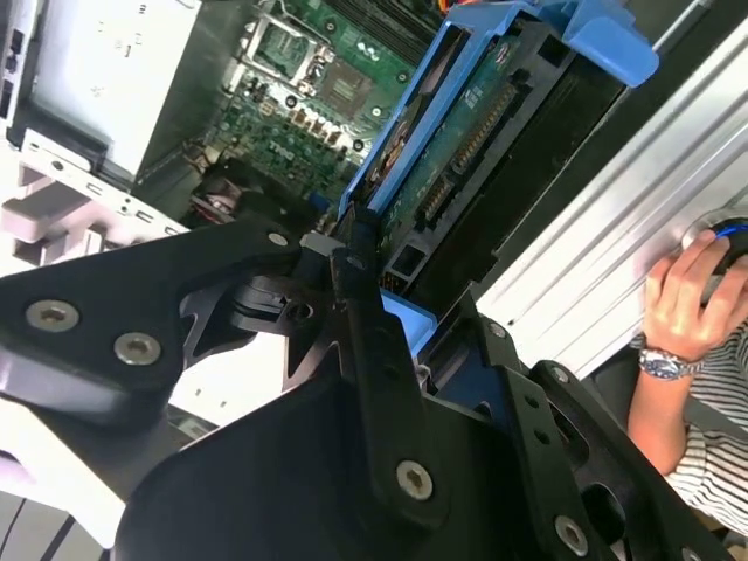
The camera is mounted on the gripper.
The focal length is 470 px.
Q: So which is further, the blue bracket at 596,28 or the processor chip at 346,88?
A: I think the processor chip.
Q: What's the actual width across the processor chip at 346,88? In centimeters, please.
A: Maybe 4.3 cm.
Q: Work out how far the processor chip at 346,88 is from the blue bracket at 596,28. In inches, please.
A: The distance is about 13.9 in.
